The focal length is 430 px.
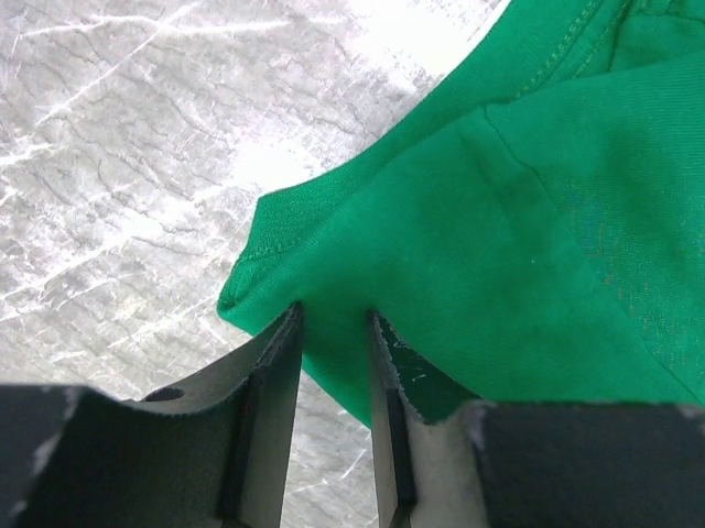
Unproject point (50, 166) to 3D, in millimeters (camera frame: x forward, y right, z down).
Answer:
(164, -116, -39)

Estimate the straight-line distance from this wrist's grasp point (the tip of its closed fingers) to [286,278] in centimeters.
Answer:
2.1

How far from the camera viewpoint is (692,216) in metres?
0.122

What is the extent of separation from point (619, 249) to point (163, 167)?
0.155 meters

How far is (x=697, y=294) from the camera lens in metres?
0.129

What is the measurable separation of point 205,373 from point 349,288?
7.1 centimetres

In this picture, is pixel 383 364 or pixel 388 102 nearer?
pixel 383 364

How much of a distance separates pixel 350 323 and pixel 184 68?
103 mm

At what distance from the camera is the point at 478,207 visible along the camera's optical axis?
0.446ft

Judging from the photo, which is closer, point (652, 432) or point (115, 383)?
point (652, 432)

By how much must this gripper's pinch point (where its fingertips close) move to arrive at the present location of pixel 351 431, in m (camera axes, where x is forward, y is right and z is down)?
(0.027, 0.006, 0.050)

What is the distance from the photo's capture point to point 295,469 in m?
0.190

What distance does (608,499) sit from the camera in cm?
2.9

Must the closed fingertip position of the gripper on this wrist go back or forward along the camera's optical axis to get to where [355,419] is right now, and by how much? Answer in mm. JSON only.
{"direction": "forward", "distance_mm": 25}

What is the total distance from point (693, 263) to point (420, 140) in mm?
89

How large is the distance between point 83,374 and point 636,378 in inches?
8.91

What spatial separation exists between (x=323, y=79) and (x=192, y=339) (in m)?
0.114

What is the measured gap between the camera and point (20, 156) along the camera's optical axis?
0.541 feet

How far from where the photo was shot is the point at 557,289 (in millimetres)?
139

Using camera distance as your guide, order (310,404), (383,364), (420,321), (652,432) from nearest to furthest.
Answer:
1. (652,432)
2. (383,364)
3. (420,321)
4. (310,404)

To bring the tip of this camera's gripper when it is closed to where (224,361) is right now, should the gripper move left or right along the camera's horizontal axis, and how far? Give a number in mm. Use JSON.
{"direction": "left", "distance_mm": 22}

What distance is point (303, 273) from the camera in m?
0.149

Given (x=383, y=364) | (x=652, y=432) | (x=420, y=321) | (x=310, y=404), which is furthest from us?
(x=310, y=404)

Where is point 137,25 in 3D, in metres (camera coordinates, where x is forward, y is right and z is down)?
(0.140, -0.070, -0.079)

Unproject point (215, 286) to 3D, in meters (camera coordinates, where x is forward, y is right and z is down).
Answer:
(0.167, -0.052, 0.008)

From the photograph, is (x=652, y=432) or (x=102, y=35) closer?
(x=652, y=432)

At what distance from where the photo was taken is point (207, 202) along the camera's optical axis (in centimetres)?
15.6
